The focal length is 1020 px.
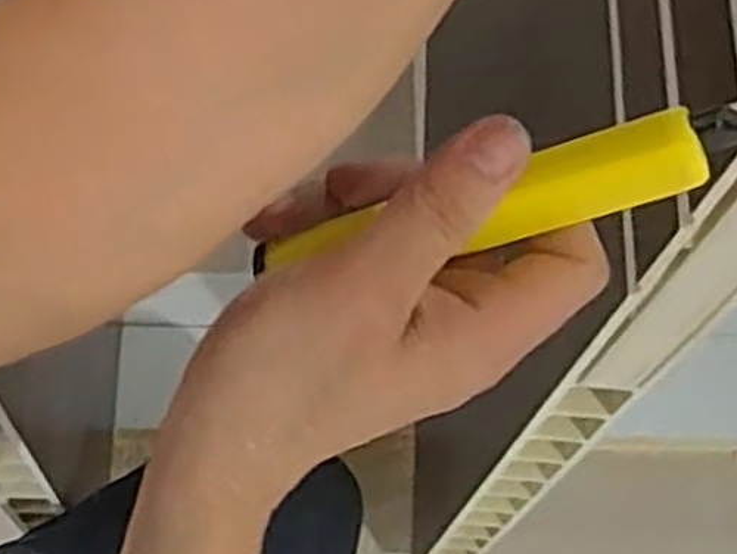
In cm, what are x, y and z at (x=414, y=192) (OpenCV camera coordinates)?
(1.3, -2.4, 29.0)

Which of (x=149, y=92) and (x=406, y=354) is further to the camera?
(x=406, y=354)

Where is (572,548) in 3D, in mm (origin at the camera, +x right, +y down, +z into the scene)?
(181, 243, 924)

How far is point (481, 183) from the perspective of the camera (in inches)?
11.54

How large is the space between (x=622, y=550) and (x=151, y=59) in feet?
2.65

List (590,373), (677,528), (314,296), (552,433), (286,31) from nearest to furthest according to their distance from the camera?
(286,31), (314,296), (590,373), (552,433), (677,528)

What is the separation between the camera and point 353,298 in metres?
0.28

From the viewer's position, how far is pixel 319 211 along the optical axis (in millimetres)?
327

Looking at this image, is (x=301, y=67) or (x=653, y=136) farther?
(x=653, y=136)

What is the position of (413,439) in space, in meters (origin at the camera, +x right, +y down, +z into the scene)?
(0.040, 0.148, 0.929)

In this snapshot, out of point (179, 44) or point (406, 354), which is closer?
point (179, 44)

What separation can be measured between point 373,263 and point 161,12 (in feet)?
0.30

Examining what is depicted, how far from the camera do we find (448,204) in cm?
29.0

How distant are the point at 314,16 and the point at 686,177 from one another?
0.424 ft

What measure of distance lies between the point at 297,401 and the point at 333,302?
0.098ft

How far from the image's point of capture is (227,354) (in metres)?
0.28

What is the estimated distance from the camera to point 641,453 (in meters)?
0.97

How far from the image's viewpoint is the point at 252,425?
284 mm

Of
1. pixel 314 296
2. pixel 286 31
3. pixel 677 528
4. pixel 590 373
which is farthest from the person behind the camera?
pixel 677 528

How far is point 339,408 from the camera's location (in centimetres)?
28.7

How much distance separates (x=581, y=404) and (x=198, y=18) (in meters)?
0.33

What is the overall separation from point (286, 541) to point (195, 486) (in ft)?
1.27

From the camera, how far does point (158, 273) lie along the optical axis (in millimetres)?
268
